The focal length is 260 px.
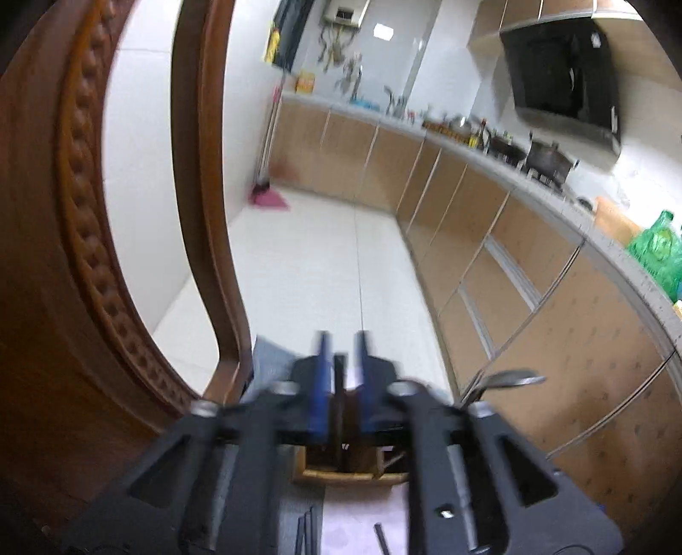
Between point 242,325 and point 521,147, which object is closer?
point 242,325

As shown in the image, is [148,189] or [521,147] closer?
[148,189]

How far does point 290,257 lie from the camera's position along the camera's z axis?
4.472ft

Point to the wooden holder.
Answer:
[348, 472]

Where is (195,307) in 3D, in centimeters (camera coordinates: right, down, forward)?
(-58.7, 14.6, 93.3)

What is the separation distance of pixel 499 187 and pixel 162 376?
3.722ft

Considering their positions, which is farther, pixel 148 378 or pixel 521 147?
pixel 521 147

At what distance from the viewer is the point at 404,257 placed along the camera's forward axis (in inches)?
66.33

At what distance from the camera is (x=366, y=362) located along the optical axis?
96 mm

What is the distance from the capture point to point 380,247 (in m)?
1.694

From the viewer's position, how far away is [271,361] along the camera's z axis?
38.3 cm

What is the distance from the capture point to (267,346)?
40.9 cm

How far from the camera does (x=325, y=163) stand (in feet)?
6.430

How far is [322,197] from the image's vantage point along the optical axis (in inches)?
84.04

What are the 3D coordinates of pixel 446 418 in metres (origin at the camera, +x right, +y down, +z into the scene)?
(0.032, 0.045, 0.066)

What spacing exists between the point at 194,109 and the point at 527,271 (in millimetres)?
883

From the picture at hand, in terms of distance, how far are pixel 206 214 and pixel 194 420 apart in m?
0.165

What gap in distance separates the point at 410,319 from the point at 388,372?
1.189m
